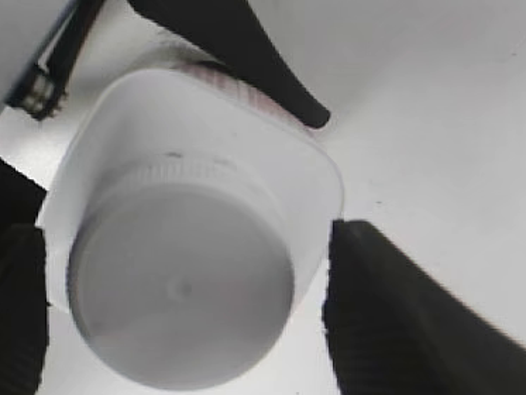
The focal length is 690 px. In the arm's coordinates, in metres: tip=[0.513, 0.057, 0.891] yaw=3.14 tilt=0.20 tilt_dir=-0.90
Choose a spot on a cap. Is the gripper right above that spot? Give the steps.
Cap: pixel (176, 291)
Where the gripper would land: (188, 274)
Error right in the image: about -0.002 m
Error up in the image: about -0.002 m
Image right, in the arm's axes = (cos(yaw), sin(yaw)) = (cos(3.14), sin(3.14)) = (-1.000, 0.002)
Image up, in the arm's axes = (-sin(yaw), cos(yaw)) = (-0.002, -1.000)
Move = error right * image right + error up * image up = -0.002 * (-1.000, 0.002) + (-0.002) * (-0.002, -1.000) = (0.002, 0.002) m
Target = tip + move = (0.513, 0.057) + (0.002, 0.002) = (0.515, 0.059) m
Length of the move = sqrt(0.002^2 + 0.002^2) = 0.003 m
Lined up (within 0.02 m)? 0.003 < 0.02, so yes
